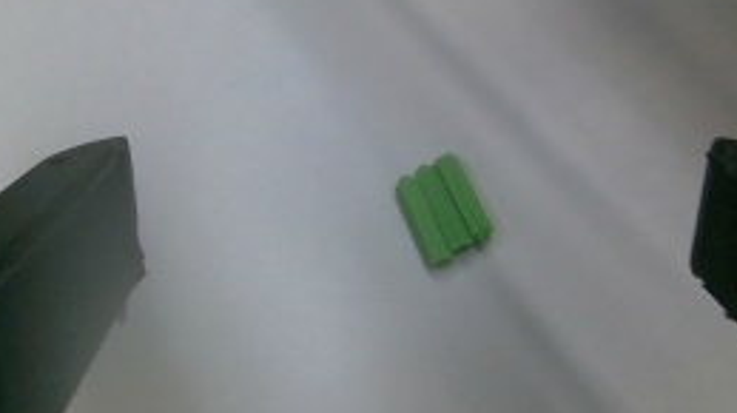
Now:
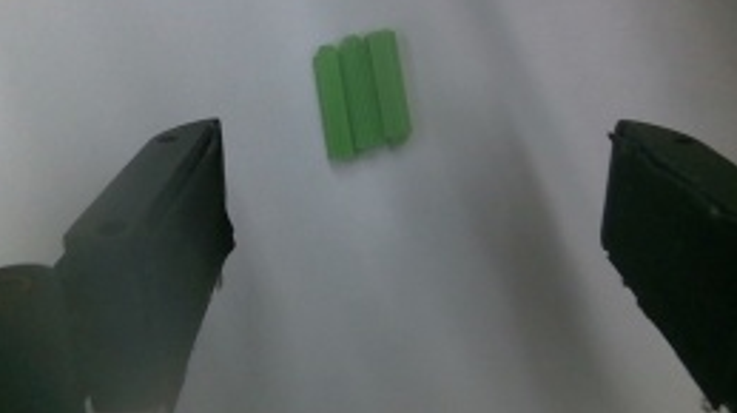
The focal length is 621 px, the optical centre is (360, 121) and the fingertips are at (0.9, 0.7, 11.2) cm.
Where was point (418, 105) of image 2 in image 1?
[491, 209]
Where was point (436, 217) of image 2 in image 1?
[536, 303]
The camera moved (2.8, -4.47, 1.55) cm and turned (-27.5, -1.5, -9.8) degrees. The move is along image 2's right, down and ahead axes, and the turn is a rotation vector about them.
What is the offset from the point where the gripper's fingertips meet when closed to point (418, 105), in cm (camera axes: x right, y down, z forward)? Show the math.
Same point in image 1: (491, 209)
Lens distortion: small
Corrected for the turn = (491, 209) rotated by (27.5, 1.5, 9.8) degrees = (523, -72)
Disparity in y = -72 - 105 = -177 px
Pixels from centre = -72 - 121 = -193 px
Depth = (focal length × move down - pixels from centre × move ahead) / disparity = (621 × (-4.47) - (-193) × 1.55) / (-177) = (-2775.87 - (-299.15)) / (-177) = -2476.72 / (-177) = 14.0 cm
Right of the camera = (x - centre x) × depth / focal length = (418 - 360) × 14.0 / 621 = 1.3 cm
Down from the camera = (y - centre y) × depth / focal length = (105 - 121) × 14.0 / 621 = -0.4 cm
Offset = (right, down, depth) - fingertips = (1.3, -0.4, 14.0) - (0.9, 0.7, 11.2) = (0.4, -1.1, 2.8) cm
If I closed now, would that point be between the fingertips? no
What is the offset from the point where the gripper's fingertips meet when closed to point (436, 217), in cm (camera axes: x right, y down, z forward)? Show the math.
Same point in image 1: (536, 303)
Lens distortion: small
Corrected for the turn = (536, 303) rotated by (27.5, 1.5, 9.8) degrees = (540, 28)
Disparity in y = 28 - 217 = -189 px
Pixels from centre = 28 - 121 = -93 px
Depth = (focal length × move down - pixels from centre × move ahead) / disparity = (621 × (-4.47) - (-93) × 1.55) / (-189) = (-2775.87 - (-144.15)) / (-189) = -2631.72 / (-189) = 13.9 cm
Right of the camera = (x - centre x) × depth / focal length = (436 - 360) × 13.9 / 621 = 1.7 cm
Down from the camera = (y - centre y) × depth / focal length = (217 - 121) × 13.9 / 621 = 2.1 cm
Offset = (right, down, depth) - fingertips = (1.7, 2.1, 13.9) - (0.9, 0.7, 11.2) = (0.8, 1.4, 2.7) cm
If I closed now, would that point be between the fingertips? no
